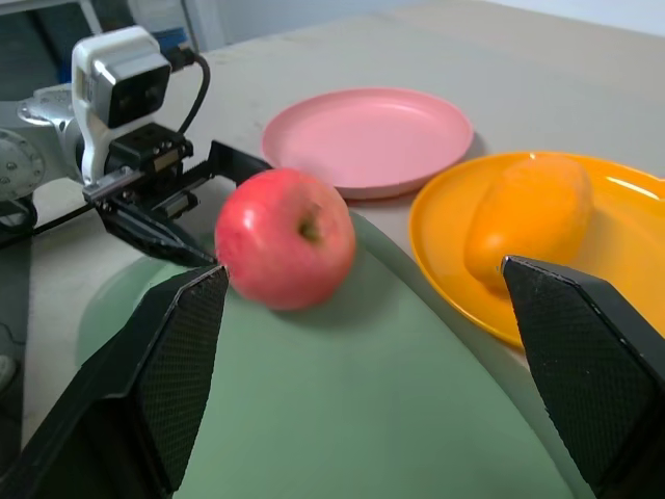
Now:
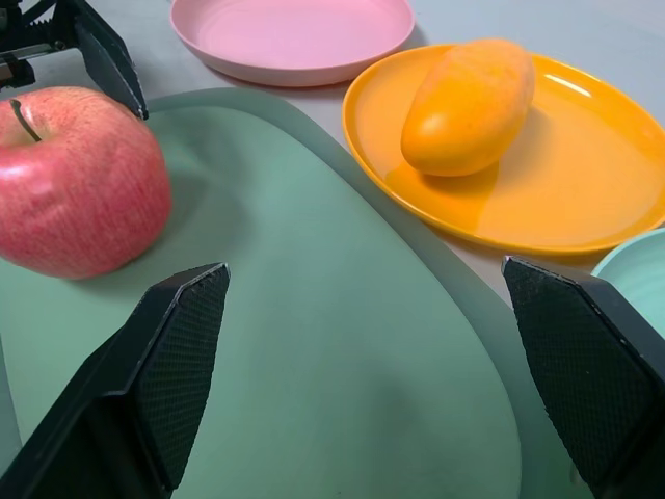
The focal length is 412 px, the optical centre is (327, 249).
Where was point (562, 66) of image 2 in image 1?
[625, 171]
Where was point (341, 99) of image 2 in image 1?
[407, 207]
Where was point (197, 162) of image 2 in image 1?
hidden
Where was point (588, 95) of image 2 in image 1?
[656, 197]
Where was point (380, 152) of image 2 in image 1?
[443, 261]
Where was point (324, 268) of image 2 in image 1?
[390, 377]
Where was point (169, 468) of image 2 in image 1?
on the gripper
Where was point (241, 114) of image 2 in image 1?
hidden
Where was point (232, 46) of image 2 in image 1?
[308, 163]
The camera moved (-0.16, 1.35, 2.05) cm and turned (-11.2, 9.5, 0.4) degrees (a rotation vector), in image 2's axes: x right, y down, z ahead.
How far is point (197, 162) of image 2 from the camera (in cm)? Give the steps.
In image 1: hidden, so can't triangulate
Estimated depth ≈ 23.7 cm
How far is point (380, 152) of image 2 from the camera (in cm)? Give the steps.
In image 1: (443, 261)
Lens distortion: small
Corrected for the turn = (443, 261) rotated by (11.2, -9.5, -0.4) degrees = (373, 180)
Disparity in y = 180 - 152 = 28 px
Pixels from centre = 180 - 249 = -69 px
Depth = (focal length · move down - pixels from centre · move ahead) / disparity = (412 · 1.35 - (-69) · 2.05) / 28 = (556.2 - (-141.45)) / 28 = 697.65 / 28 = 24.9 cm
